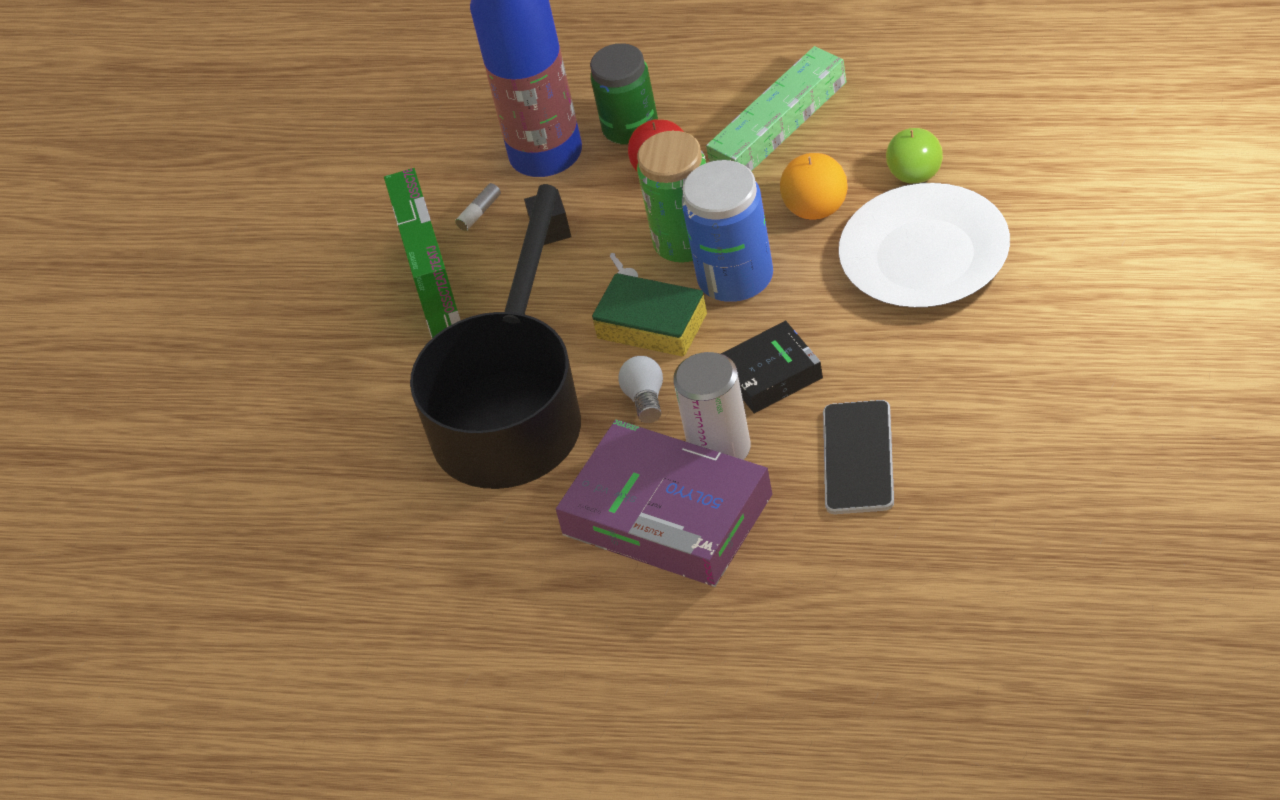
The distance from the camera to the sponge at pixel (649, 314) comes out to 3.1 metres.
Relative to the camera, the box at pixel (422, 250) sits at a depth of 3.1 metres.
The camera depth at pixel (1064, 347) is 3.1 metres.
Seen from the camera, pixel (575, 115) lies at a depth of 3.3 metres.
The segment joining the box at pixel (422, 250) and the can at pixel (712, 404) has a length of 0.4 metres.
